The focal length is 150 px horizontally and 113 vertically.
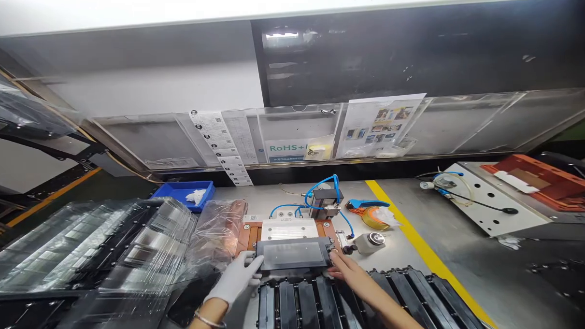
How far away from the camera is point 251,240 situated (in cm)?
46.5

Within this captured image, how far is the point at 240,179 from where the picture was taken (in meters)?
0.718

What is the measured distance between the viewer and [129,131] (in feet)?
1.525

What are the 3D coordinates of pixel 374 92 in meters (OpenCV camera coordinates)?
(0.239, -0.281, 0.465)

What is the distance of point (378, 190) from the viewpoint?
0.779 m

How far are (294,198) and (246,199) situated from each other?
226mm

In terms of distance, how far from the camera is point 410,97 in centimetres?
45.7

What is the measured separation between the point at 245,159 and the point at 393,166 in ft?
5.379

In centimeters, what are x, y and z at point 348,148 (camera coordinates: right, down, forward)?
(21.1, -8.0, 60.1)

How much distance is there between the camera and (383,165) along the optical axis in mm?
1692

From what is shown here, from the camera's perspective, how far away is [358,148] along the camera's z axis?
597mm

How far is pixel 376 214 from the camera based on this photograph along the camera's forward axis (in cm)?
59.8

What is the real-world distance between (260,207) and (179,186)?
468 millimetres

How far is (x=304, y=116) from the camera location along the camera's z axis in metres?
0.470

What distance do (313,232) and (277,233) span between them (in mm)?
108

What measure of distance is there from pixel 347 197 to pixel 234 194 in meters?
0.534

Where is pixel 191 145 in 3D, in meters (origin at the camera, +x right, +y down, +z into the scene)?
(-0.376, -0.091, 0.531)

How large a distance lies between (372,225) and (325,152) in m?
0.396
